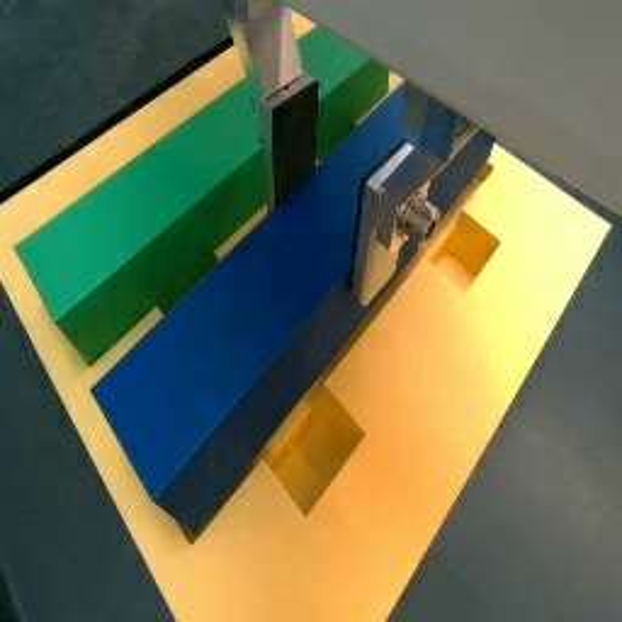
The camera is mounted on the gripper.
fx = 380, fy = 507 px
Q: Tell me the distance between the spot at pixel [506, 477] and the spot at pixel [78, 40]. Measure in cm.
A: That's roughly 35.7 cm.
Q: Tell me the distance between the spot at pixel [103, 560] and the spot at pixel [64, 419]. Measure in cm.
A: That's roughly 6.3 cm.
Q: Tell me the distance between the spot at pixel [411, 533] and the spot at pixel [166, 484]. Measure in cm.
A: That's roughly 8.4 cm.
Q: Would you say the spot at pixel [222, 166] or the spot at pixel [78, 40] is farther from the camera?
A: The spot at pixel [78, 40] is the farther one.
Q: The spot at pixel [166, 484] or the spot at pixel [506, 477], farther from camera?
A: Looks like the spot at pixel [506, 477].
